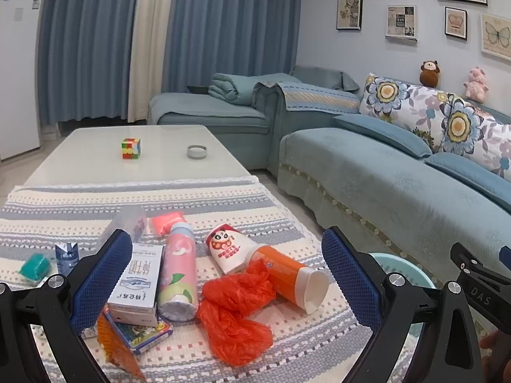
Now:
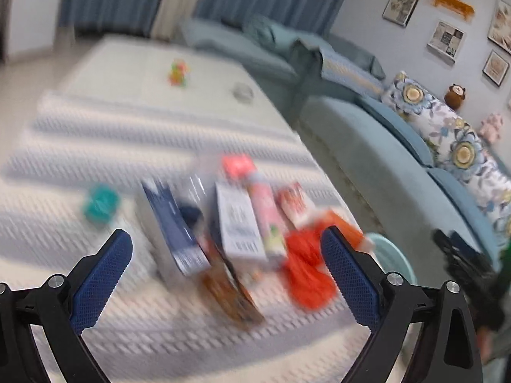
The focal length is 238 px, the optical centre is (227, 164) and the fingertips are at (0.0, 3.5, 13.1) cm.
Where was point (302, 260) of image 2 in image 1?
[217, 307]
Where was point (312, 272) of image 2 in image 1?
[232, 320]
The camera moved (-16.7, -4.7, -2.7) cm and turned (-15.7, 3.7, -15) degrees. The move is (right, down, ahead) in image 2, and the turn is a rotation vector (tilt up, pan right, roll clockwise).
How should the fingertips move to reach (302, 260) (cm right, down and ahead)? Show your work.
In image 1: (217, 307)
Lens distortion: too large to triangulate
Depth ≈ 30.4 cm
Right of the camera ≈ 10.6 cm
Down from the camera ≈ 13.5 cm
Offset = (right, down, depth) - fingertips = (10.6, 13.5, 30.4) - (0.0, 3.5, 13.1) = (10.6, 10.0, 17.3) cm
Between the fingers? no
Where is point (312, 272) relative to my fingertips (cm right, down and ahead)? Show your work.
In image 1: (232, 320)
Lens distortion: too large to triangulate
Depth ≈ 29.8 cm
Right of the camera ≈ 12.0 cm
Down from the camera ≈ 15.3 cm
Offset = (right, down, depth) - fingertips = (12.0, 15.3, 29.8) - (0.0, 3.5, 13.1) = (12.0, 11.8, 16.7) cm
Between the fingers? no
